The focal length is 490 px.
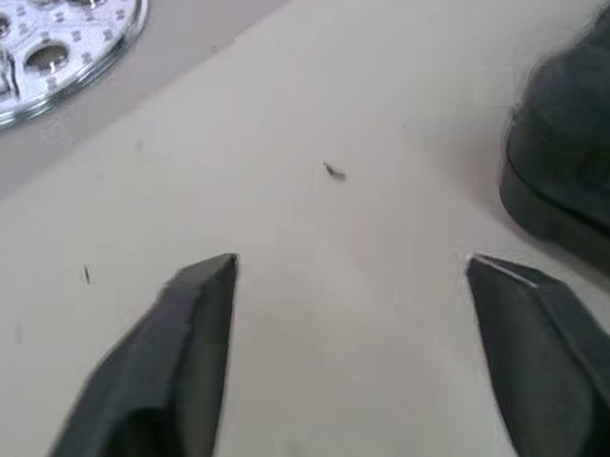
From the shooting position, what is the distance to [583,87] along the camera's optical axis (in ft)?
0.528

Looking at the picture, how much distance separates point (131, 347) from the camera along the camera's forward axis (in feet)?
0.220

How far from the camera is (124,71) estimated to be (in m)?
0.295

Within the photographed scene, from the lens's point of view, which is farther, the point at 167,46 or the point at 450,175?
the point at 167,46

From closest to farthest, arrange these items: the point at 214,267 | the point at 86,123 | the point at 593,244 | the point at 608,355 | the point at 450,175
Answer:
the point at 608,355
the point at 214,267
the point at 593,244
the point at 450,175
the point at 86,123

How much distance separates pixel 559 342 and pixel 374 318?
102 millimetres

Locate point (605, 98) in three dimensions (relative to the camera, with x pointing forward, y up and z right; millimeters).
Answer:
(157, 42, 97)

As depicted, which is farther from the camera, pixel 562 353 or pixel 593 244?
pixel 593 244

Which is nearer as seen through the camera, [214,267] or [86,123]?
[214,267]

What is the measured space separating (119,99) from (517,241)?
8.78 inches

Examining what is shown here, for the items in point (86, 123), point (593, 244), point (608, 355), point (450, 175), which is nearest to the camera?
point (608, 355)

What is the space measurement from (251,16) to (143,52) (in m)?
0.070

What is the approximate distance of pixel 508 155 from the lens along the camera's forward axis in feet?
0.597

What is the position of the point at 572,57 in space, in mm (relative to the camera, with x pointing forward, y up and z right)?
(171, 60, 94)

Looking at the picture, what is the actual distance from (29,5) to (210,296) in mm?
363

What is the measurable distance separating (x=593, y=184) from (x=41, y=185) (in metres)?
0.246

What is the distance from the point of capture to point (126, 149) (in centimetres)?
25.4

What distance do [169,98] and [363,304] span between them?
17.1cm

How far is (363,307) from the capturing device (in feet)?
0.558

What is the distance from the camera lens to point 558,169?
0.167m

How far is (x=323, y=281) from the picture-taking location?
0.587 feet

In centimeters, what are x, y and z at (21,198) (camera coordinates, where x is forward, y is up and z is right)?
(24.6, 1.5, -14.1)

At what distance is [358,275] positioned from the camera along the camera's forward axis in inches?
7.07
